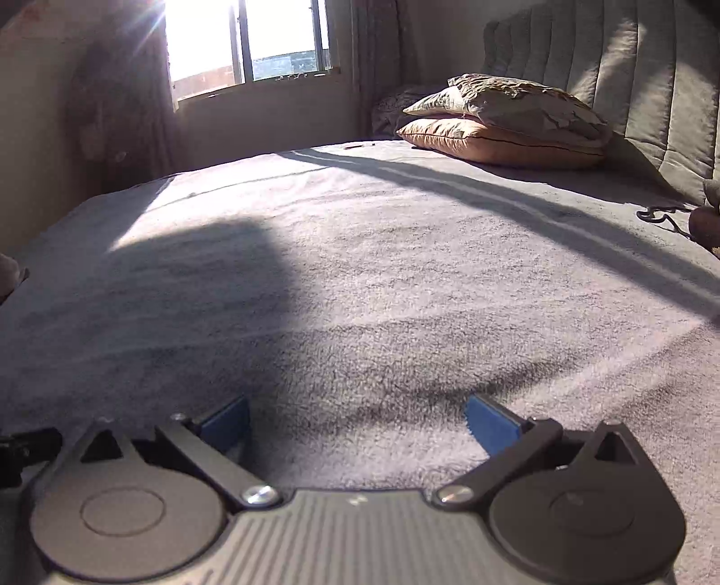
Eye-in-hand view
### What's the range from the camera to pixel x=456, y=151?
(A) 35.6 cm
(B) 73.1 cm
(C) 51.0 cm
(B)

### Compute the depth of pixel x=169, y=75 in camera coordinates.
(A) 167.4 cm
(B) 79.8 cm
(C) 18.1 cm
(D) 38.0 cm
(A)

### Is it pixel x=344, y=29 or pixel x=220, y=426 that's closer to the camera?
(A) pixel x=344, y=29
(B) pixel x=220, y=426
(B)

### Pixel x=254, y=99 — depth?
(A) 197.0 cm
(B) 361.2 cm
(A)

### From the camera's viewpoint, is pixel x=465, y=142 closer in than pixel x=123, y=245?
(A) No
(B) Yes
(A)

